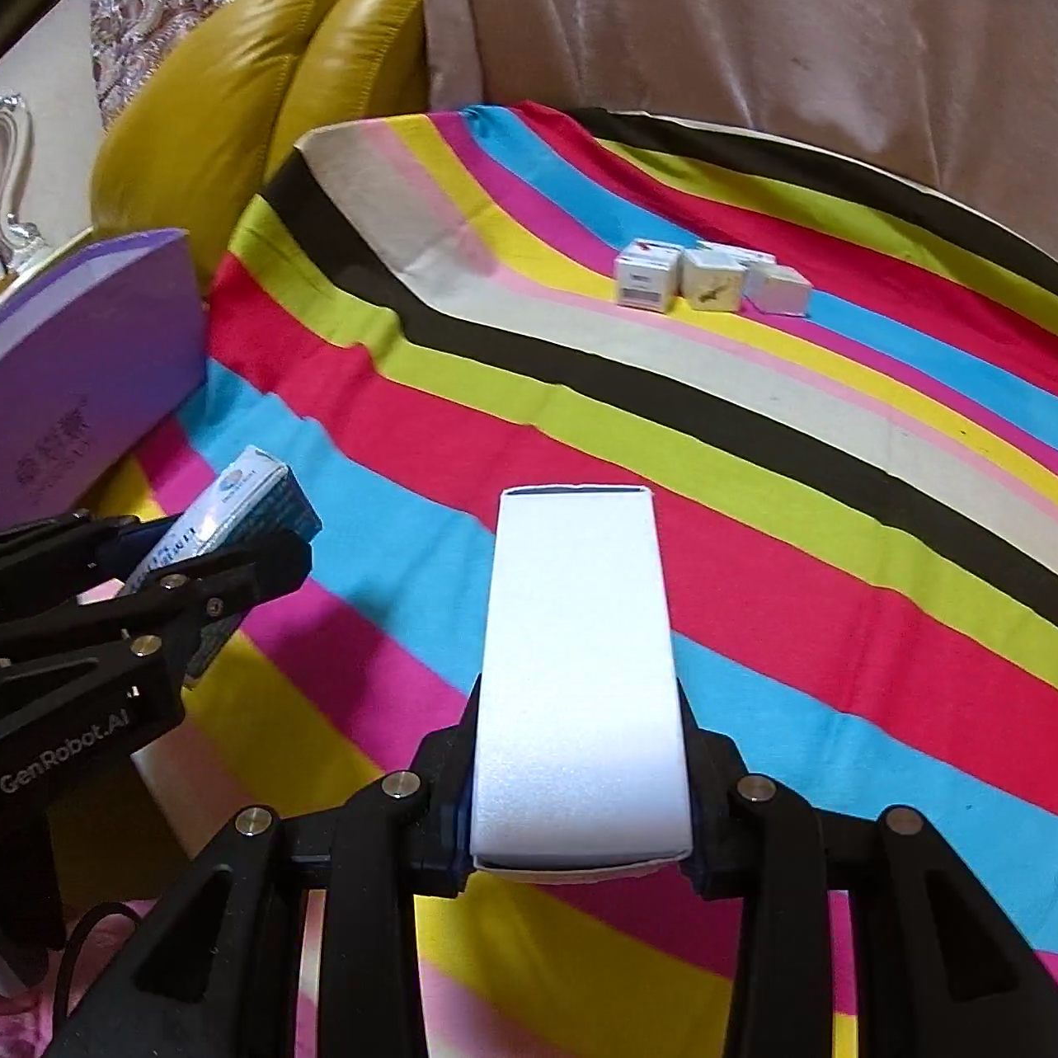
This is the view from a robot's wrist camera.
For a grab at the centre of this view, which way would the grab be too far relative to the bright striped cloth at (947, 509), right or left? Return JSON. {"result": "left"}
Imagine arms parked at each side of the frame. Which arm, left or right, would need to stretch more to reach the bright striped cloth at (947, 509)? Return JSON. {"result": "left"}
